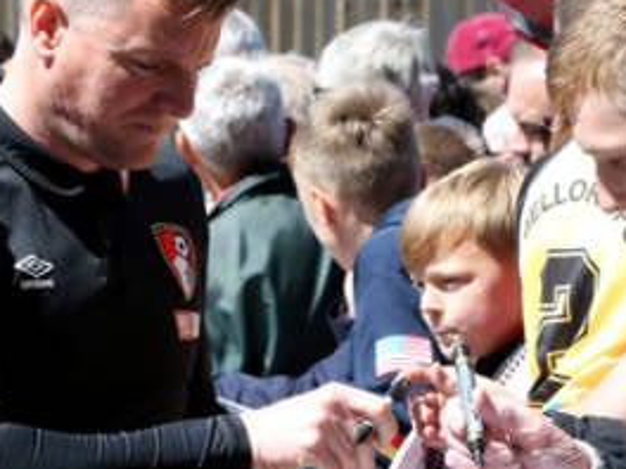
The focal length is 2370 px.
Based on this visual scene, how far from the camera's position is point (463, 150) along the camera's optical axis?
684cm

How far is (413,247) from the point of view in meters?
4.99

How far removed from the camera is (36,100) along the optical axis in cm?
346

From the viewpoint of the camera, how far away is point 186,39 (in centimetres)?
346

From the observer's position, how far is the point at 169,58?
345 cm

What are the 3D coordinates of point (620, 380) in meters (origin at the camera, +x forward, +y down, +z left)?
(3.78, 0.23, -0.49)

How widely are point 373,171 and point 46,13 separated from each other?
8.43 ft

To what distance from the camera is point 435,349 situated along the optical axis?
5198 mm

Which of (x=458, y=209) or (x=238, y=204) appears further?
(x=238, y=204)

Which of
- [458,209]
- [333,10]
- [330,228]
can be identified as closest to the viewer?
[458,209]

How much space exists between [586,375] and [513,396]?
806mm

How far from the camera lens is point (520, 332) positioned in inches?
196

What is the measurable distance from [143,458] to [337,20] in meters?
9.10

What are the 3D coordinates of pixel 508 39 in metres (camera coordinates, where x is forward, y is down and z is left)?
(9.29, -0.76, -0.77)

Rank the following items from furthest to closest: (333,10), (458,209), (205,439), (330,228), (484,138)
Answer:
(333,10) > (484,138) > (330,228) > (458,209) > (205,439)

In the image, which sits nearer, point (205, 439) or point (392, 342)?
point (205, 439)

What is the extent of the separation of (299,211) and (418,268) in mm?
1510

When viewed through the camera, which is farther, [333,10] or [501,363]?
[333,10]

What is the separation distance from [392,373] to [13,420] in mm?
1820

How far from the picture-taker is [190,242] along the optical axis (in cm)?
368

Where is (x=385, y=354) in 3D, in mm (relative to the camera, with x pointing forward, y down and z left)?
(5196, 263, -159)

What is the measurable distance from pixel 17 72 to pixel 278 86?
3.44 metres

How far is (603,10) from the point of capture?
3.68 m
